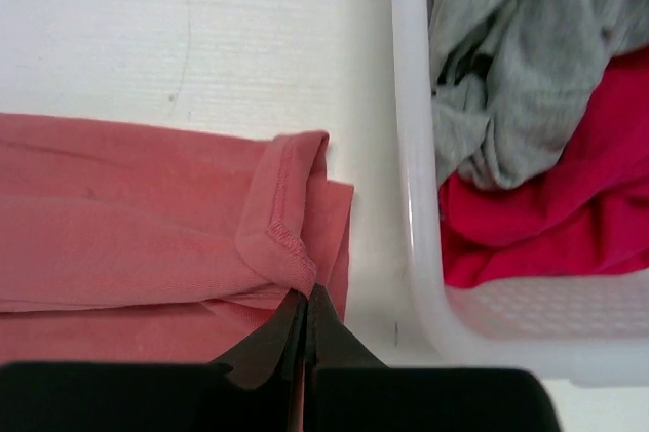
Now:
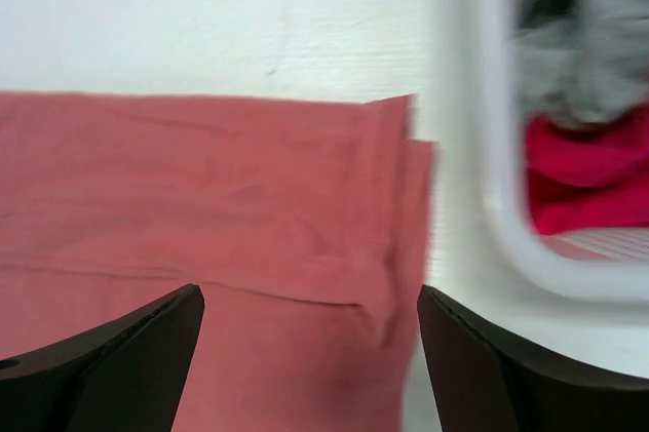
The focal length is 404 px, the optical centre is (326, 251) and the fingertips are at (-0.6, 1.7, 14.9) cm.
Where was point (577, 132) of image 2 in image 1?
[489, 192]
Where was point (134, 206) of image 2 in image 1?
out of view
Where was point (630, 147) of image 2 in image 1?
[538, 211]
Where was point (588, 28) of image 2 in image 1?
[501, 96]
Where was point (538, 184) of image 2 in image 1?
[453, 239]
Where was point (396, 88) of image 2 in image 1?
[312, 125]
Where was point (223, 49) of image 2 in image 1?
[113, 65]
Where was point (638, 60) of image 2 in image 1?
[547, 131]
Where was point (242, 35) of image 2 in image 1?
[137, 51]
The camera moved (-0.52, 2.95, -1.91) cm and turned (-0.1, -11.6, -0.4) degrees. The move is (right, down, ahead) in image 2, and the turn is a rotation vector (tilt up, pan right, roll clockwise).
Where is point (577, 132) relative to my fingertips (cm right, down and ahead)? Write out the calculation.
Same point in image 1: (489, 192)
Lens distortion: small
Corrected for the turn = (489, 192) rotated by (0.1, 11.6, 0.4) degrees = (595, 186)
Disparity in y = 186 - 132 = 54 px
Pixels from centre = 186 - 251 = -65 px
Depth = (focal length * move down - pixels from centre * move ahead) / disparity = (404 * 2.95 - (-65) * (-1.91)) / 54 = (1191.8 - 124.15) / 54 = 1067.65 / 54 = 19.8 cm
Right of the camera: about 12.5 cm
Down from the camera: about -5.9 cm
From the fingertips = (right, down, depth) - fingertips = (12.5, -5.9, 19.8) - (-0.6, 1.7, 14.9) = (13.1, -7.6, 4.9) cm
Between the fingers? no
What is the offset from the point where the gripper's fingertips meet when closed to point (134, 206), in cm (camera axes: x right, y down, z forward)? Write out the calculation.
Same point in image 1: out of view, so can't triangulate
Depth by eye: about 28.4 cm
Right of the camera: about -13.7 cm
Down from the camera: about -3.2 cm
From the fingertips = (right, down, depth) - fingertips = (-13.7, -3.2, 28.4) - (-0.6, 1.7, 14.9) = (-13.1, -4.9, 13.5) cm
Between the fingers? no
